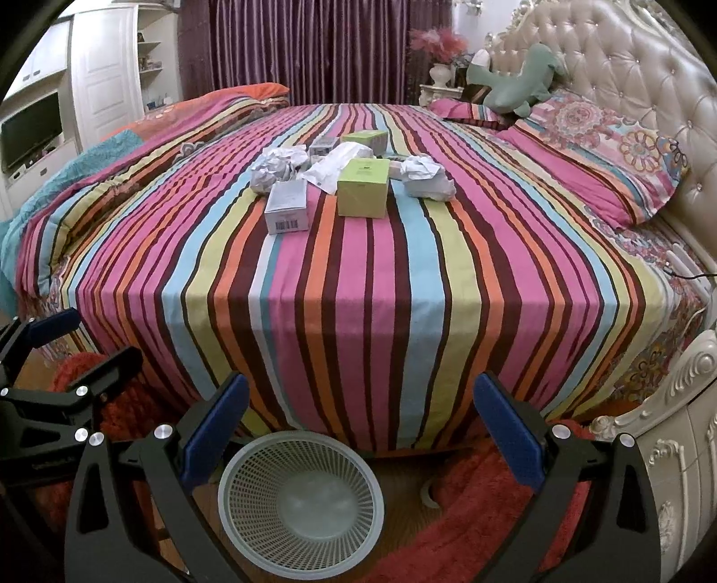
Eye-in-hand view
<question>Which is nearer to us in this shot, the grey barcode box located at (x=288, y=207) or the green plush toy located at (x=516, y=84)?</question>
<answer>grey barcode box</answer>
